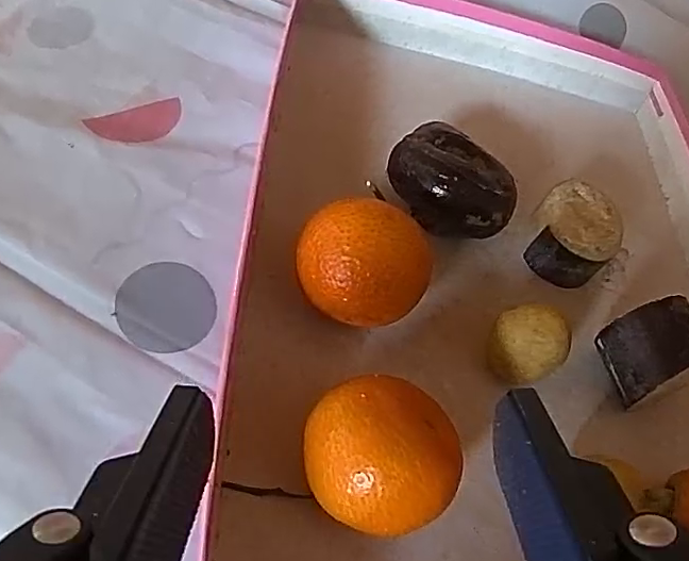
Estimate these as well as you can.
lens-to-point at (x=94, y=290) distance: 187 mm
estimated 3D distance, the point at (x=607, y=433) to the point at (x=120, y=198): 181 mm
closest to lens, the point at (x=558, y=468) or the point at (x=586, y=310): The point at (x=558, y=468)
